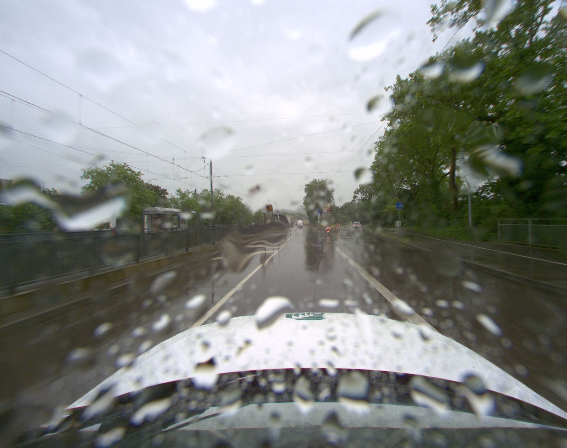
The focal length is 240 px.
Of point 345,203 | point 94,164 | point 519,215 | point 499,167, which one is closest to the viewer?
point 499,167

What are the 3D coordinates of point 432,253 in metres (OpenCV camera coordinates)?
(7.02, 1.35, 10.82)

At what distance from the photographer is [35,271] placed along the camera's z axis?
184 inches

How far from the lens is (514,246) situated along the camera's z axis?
1042 centimetres

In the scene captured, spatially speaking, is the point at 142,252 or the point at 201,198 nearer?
the point at 142,252

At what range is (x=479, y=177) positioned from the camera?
858 inches

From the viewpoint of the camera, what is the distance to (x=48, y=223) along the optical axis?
31.3 meters

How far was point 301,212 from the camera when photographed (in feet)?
96.0

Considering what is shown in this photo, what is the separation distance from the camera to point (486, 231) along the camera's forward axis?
44.9 ft

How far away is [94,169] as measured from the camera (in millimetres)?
39078

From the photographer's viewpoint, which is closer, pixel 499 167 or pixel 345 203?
pixel 499 167

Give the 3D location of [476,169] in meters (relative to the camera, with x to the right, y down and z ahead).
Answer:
(18.48, -5.11, 21.56)

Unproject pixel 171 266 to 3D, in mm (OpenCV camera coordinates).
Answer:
(-3531, 1326, 8037)

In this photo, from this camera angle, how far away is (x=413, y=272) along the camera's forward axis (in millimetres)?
6858

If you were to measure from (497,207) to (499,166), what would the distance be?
7.58m

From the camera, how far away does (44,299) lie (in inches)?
182

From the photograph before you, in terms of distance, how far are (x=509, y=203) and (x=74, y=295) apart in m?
17.5

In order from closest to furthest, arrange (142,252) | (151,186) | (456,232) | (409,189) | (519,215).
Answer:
(142,252) → (519,215) → (456,232) → (409,189) → (151,186)

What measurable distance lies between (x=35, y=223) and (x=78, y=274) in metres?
34.4

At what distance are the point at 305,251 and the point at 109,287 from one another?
80.7 ft

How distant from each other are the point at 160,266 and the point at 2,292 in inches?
148

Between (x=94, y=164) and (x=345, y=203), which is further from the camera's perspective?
(x=94, y=164)

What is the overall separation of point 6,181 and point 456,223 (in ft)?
91.6
